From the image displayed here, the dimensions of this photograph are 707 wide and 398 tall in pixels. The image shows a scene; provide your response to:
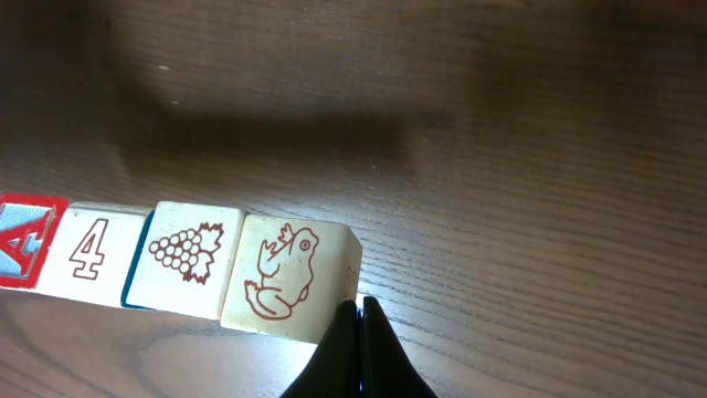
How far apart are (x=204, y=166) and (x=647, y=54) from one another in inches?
7.96

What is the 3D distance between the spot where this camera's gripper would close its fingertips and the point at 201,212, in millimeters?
52

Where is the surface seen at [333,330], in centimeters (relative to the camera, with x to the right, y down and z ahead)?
(-0.4, 2.8, 7.5)

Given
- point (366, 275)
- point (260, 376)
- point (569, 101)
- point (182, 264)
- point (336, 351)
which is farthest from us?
point (260, 376)

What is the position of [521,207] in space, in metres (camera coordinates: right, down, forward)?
(0.077, 0.004, 0.160)

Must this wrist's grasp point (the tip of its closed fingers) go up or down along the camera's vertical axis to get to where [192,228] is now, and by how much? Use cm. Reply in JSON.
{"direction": "up", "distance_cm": 2.6}

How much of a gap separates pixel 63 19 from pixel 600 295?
11.64 inches

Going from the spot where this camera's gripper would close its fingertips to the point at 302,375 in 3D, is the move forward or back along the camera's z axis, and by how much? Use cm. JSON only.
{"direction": "back", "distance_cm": 3.4}

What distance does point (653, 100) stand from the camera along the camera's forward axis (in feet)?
0.47

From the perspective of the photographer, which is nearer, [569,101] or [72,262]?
[72,262]

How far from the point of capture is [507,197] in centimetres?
16.0

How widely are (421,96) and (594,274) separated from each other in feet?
0.36

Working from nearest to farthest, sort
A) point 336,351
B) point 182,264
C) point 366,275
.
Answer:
1. point 336,351
2. point 182,264
3. point 366,275

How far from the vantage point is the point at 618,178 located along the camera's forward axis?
5.95 inches

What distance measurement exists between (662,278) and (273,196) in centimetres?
18.0

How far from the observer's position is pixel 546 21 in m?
0.15

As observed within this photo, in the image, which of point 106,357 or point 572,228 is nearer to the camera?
point 572,228

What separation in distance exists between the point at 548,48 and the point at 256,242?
0.461ft

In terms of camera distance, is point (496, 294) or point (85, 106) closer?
point (496, 294)

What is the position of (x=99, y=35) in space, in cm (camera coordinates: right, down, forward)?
(-12.8, -8.3, 18.2)

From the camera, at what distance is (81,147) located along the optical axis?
19.4 centimetres

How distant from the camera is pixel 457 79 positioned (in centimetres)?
15.6

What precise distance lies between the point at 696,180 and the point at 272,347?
0.21m

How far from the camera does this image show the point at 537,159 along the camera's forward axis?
0.15m

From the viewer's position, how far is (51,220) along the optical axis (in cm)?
10.8

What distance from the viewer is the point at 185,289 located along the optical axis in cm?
9.5

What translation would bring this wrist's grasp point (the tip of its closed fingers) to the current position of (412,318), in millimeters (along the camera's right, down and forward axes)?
(31, 25, 83)
